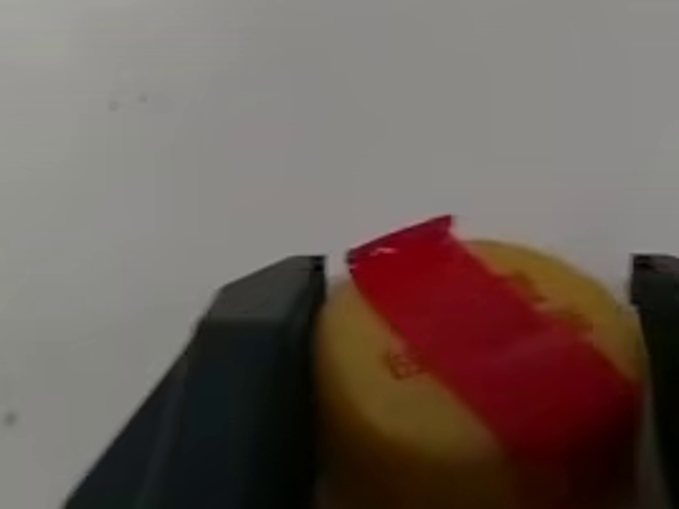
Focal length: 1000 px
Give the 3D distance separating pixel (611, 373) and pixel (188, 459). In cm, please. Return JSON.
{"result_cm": 3.6}
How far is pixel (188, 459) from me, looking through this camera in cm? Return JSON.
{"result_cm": 6.6}
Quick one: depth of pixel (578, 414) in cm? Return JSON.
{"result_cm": 8.0}
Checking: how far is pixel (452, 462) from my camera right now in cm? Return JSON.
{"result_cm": 7.8}
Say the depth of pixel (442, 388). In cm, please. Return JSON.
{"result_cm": 8.1}
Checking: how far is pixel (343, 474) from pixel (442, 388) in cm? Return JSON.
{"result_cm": 1.2}
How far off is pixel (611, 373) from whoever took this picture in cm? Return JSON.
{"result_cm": 8.3}
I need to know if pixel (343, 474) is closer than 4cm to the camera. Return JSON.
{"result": false}
